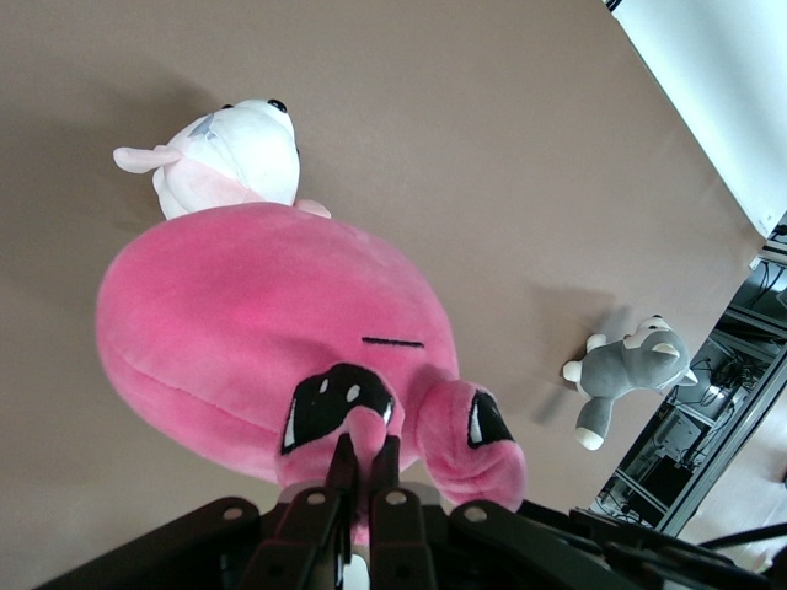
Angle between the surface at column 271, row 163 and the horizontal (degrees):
22
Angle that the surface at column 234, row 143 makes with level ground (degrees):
20
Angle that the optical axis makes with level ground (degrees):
54
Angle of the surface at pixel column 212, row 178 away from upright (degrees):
72
